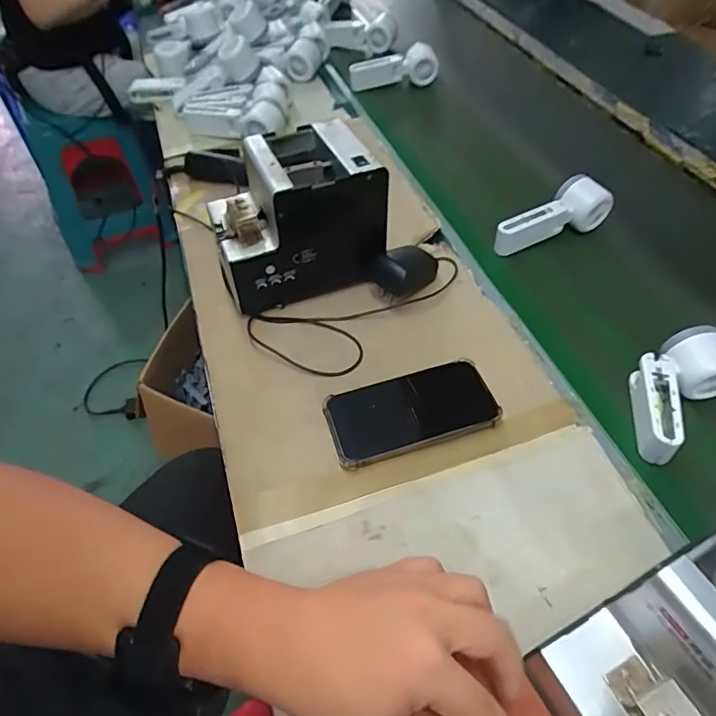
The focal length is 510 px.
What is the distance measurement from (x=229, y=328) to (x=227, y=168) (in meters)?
0.317

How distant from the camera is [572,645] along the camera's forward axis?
1.017ft

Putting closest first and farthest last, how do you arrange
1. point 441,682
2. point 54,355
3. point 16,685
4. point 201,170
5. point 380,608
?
point 441,682
point 380,608
point 16,685
point 201,170
point 54,355

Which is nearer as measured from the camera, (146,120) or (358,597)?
(358,597)

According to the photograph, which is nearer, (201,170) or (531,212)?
(531,212)

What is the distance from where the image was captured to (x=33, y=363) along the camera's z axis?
1.732 meters

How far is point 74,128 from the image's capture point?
1.722 m

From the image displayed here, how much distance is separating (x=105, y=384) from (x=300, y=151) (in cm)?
121.8

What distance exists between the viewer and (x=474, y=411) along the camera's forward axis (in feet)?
1.622

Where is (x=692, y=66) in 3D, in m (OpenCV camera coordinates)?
(0.735, -0.639, 1.121)

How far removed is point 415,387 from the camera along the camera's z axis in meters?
0.520

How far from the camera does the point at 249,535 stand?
1.409ft

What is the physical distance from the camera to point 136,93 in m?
1.006

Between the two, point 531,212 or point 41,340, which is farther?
point 41,340

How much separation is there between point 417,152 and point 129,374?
107.0cm

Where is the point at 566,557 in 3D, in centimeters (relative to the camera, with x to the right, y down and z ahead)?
(17.2, 16.4, 42.1)

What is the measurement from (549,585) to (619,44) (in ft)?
4.193

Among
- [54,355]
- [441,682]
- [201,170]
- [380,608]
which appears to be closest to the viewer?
[441,682]

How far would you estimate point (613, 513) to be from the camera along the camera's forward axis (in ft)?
1.435

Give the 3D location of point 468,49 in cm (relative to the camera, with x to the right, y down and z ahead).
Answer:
(26.1, -72.9, 120.7)

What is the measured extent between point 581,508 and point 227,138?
31.43 inches

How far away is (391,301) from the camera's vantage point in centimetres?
60.6

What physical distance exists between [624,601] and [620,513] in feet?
0.433
